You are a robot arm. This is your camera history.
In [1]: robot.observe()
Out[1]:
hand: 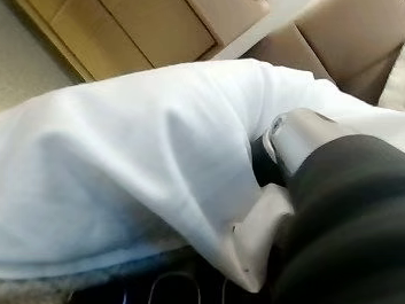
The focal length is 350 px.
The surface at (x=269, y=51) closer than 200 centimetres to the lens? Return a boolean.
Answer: true
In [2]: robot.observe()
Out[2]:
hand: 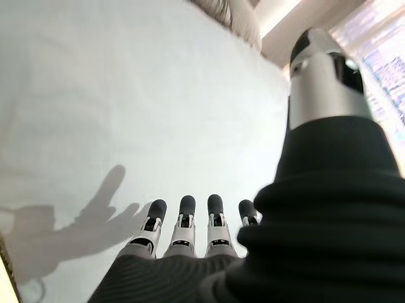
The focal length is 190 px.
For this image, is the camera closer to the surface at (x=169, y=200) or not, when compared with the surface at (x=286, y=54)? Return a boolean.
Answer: true
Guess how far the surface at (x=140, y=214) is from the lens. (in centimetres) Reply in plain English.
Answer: Estimated at 28.4 centimetres.
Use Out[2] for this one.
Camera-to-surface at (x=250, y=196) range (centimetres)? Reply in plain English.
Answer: Looks like 35.8 centimetres.
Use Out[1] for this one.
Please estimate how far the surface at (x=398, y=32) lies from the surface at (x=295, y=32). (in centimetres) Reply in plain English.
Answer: roughly 22.0 centimetres
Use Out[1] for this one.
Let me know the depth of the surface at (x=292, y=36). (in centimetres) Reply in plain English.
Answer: Close to 82.2 centimetres.
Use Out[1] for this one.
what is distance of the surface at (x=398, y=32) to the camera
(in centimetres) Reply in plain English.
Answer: About 75.3 centimetres from the camera.
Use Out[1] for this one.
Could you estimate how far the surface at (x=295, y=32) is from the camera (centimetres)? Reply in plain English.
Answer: The depth is 82.1 centimetres.
